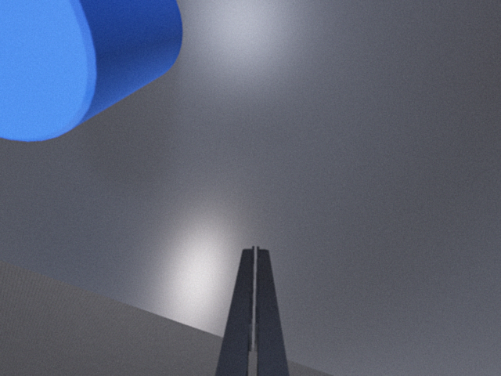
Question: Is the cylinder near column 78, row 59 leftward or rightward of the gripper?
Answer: left

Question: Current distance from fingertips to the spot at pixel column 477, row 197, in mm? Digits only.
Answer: 142

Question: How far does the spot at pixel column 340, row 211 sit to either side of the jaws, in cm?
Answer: right by 5.1

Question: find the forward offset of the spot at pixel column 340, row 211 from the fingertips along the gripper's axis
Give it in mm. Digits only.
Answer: 58

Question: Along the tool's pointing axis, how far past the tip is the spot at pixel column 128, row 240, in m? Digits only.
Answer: 0.055

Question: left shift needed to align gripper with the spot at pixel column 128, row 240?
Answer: yes

